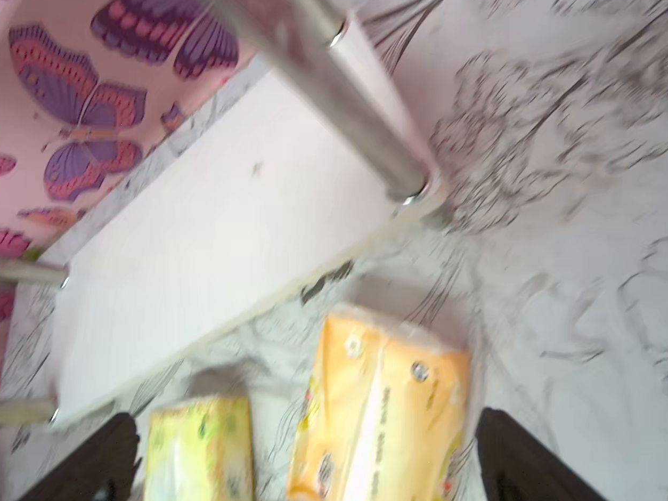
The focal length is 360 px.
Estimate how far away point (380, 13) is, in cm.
37.2
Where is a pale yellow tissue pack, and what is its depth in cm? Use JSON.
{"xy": [378, 438], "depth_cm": 23.0}
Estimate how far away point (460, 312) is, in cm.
25.2
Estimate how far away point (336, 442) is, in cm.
24.7
